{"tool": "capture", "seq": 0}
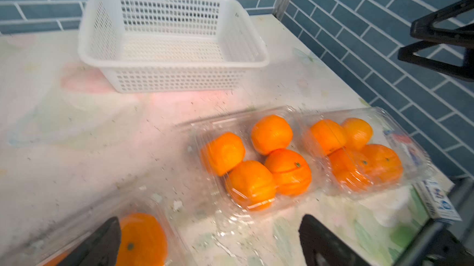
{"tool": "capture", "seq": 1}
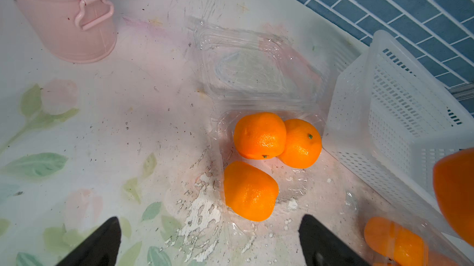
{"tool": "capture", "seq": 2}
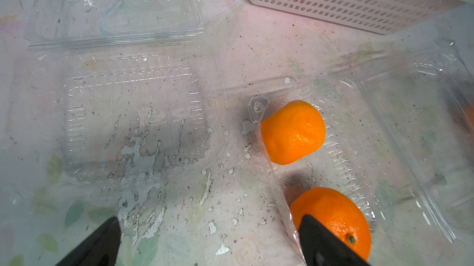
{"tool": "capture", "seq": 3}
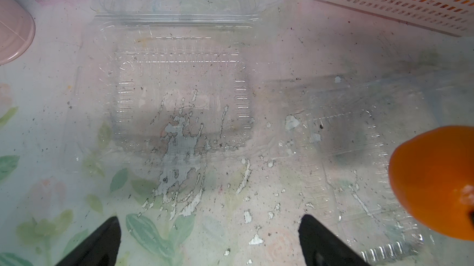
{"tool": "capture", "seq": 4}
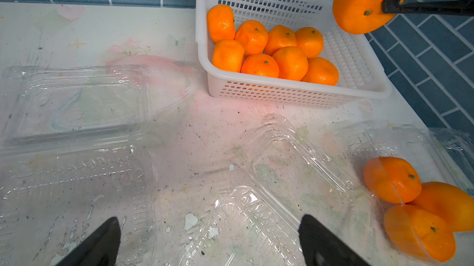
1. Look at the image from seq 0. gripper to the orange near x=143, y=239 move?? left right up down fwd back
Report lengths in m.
left by 0.074 m, down by 0.121 m, forward by 0.061 m
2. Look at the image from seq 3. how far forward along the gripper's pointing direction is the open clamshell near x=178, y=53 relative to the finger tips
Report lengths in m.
about 0.203 m
